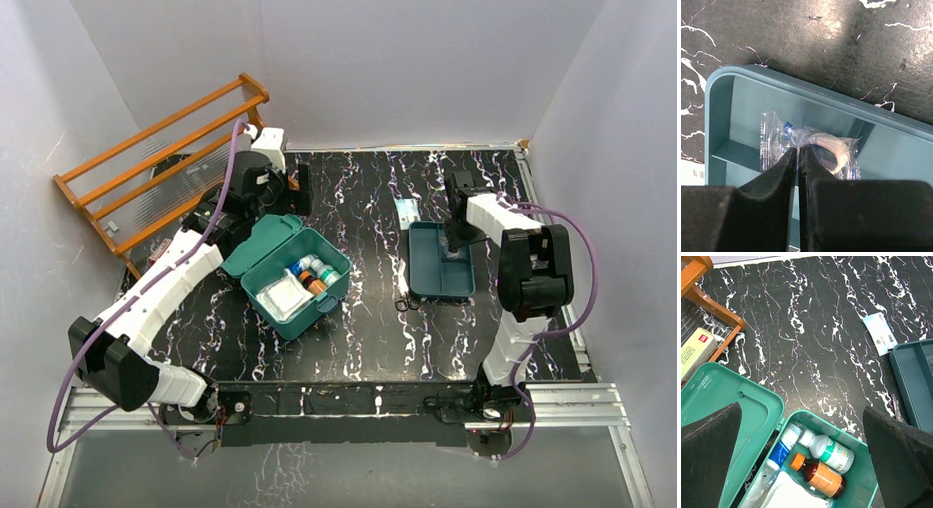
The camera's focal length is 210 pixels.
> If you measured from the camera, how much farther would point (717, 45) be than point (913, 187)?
11.2 cm
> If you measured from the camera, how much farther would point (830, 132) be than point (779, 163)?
5.1 cm
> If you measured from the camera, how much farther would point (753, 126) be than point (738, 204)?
13.1 cm
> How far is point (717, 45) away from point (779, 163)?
9.7 cm
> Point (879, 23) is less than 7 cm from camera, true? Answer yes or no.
no
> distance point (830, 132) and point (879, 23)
7.9 cm
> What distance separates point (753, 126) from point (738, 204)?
13.5 cm
